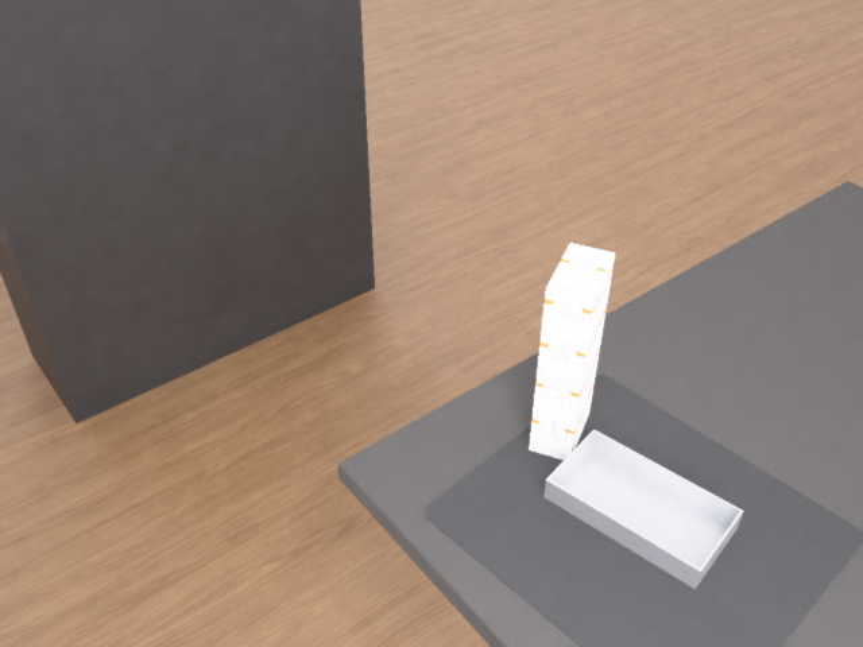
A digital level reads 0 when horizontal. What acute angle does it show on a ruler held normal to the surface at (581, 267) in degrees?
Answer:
90
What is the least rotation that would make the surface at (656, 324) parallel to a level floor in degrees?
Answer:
0
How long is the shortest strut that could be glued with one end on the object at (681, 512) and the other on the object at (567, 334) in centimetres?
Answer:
0.5
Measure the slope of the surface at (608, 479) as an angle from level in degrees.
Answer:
0
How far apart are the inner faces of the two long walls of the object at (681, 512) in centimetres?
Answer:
8.4
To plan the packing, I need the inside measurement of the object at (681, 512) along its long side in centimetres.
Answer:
16.2
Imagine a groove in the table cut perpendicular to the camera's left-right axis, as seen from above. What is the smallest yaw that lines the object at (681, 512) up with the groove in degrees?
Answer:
50
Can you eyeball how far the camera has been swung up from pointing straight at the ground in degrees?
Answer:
50
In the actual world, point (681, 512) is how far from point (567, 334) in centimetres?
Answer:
22.0
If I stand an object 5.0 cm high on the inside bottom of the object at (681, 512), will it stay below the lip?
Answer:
nope
